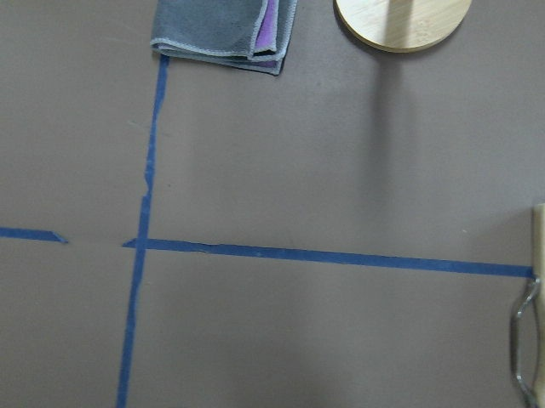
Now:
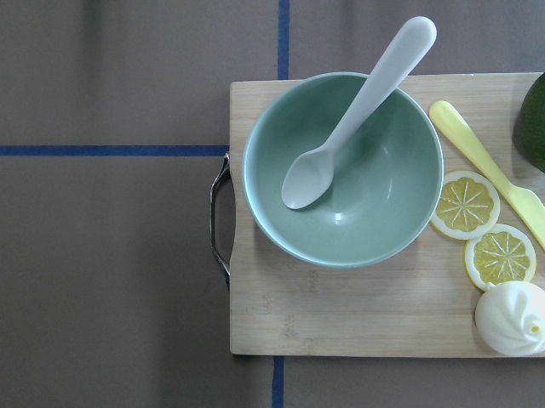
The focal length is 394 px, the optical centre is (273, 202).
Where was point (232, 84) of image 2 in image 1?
[542, 206]
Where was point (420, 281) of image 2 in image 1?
out of view
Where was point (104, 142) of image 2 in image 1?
[392, 253]
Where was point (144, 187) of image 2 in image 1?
[436, 304]
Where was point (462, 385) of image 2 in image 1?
out of view
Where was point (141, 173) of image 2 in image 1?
[433, 289]
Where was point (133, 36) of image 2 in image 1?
[423, 142]
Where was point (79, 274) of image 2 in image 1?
[364, 395]
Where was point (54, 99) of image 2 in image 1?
[338, 203]
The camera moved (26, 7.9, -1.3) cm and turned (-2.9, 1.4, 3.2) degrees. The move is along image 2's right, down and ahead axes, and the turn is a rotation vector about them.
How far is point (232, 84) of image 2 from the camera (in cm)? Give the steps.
Same point in image 1: (542, 206)
Lens distortion: small
With the camera's turn undone = (542, 206) rotated by (2.9, -1.4, -3.2) degrees = (528, 172)
Disparity in x = 528 − 232 = 296 px
Pixels from centre = 528 − 273 = 255 px
Depth = (focal length × move right − pixels from centre × move ahead) / disparity = (394 × 26 − 255 × (-1.3)) / 296 = (10244 − (-331.5)) / 296 = 10575.5 / 296 = 35.7 cm
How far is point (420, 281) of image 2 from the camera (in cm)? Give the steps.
Same point in image 1: out of view, so can't triangulate
Estimated depth ≈ 33.3 cm
